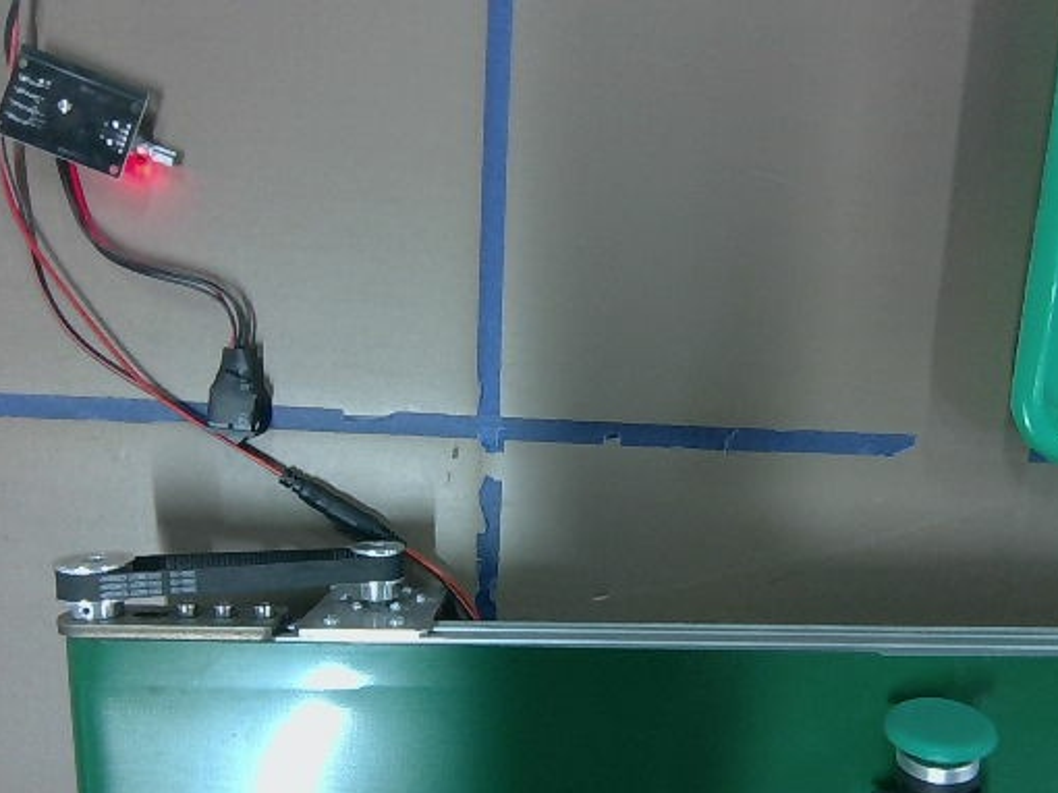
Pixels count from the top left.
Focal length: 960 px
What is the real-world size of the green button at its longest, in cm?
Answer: 3.9cm.
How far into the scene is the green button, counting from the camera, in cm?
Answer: 35.0cm.
